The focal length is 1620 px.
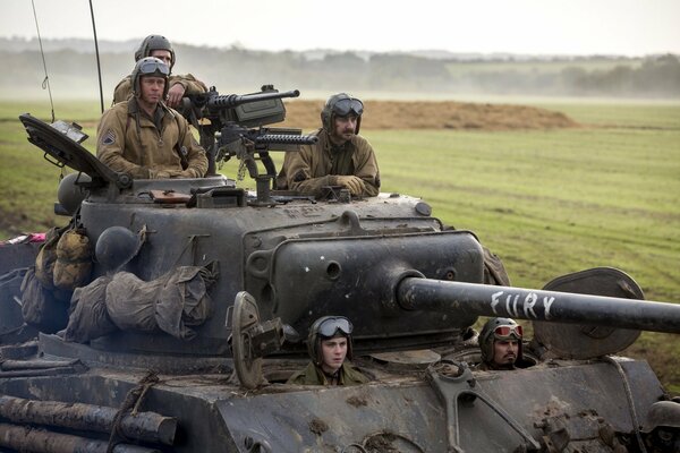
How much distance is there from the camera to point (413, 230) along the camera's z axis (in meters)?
13.6

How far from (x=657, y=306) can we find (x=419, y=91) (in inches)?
1857

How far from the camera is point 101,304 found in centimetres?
1320

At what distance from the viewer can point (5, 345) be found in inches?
594

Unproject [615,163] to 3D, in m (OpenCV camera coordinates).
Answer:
(6.33, -1.44, 37.12)

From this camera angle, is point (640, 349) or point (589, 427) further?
point (640, 349)

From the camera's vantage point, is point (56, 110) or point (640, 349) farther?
point (56, 110)

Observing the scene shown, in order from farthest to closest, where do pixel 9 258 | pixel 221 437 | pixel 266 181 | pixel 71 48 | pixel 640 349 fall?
pixel 71 48 > pixel 640 349 > pixel 9 258 > pixel 266 181 > pixel 221 437

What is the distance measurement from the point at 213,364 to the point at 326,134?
3.11 metres

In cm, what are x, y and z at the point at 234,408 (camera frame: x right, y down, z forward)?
(-76, 130, 1159)

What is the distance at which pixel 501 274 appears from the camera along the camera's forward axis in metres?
14.7

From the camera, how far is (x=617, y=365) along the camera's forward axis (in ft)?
43.9

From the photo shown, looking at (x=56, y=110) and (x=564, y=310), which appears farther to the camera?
(x=56, y=110)

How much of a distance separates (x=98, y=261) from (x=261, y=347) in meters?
2.61

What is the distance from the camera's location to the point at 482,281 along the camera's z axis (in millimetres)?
13664

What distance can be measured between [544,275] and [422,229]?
38.5ft

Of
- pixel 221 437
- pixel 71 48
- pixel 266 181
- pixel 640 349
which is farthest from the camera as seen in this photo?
pixel 71 48

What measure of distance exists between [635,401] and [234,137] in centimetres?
458

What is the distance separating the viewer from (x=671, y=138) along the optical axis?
39625 millimetres

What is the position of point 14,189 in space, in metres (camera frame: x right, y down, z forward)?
(-6.76, -0.76, 33.56)

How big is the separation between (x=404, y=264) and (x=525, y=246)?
14981 millimetres

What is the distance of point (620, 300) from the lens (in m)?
11.3

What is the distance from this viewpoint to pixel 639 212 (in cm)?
3117
